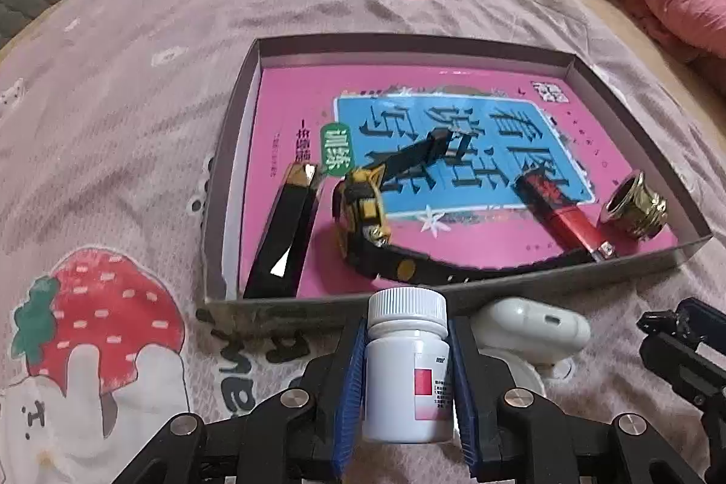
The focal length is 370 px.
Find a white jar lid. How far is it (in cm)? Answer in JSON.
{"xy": [408, 303], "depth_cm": 10.6}
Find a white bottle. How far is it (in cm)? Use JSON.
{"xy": [408, 401], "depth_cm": 8.9}
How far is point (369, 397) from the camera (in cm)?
9.4
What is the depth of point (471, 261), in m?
0.19
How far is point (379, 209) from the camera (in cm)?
15.7
